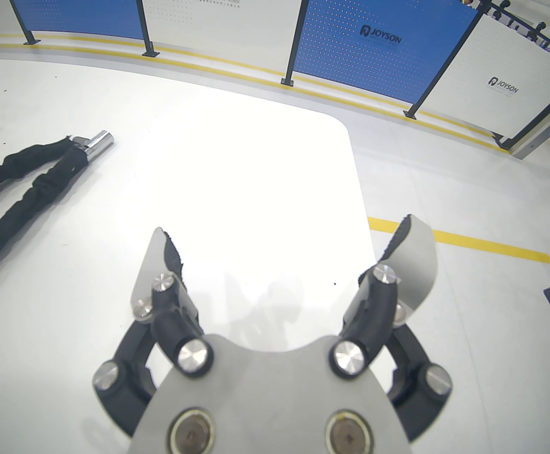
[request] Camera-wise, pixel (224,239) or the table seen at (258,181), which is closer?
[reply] pixel (224,239)
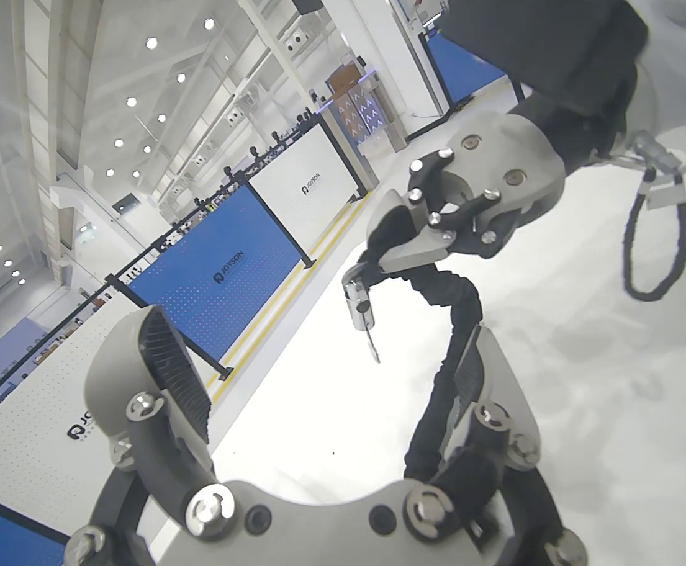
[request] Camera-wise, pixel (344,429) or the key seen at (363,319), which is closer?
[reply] the key seen at (363,319)
